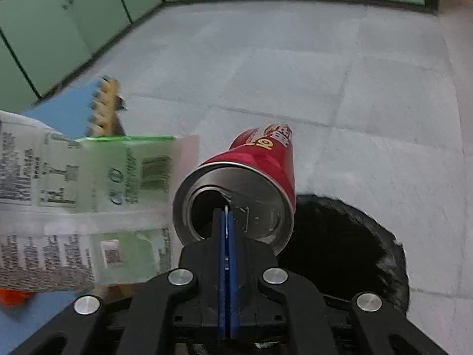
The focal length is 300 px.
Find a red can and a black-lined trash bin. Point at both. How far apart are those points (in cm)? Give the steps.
Red can: pixel (250, 177), depth: about 12.1 cm
Black-lined trash bin: pixel (338, 246), depth: about 48.1 cm
Offset in the image plane: about 25.5 cm
Depth offset = 48.1 - 12.1 = 36.0 cm
Straight-line distance = sqrt(offset in the image plane^2 + depth offset^2) = sqrt(25.5^2 + 36.0^2) = 44.1 cm
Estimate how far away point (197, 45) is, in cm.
169.1
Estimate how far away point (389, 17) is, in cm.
148.4
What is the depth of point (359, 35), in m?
1.40
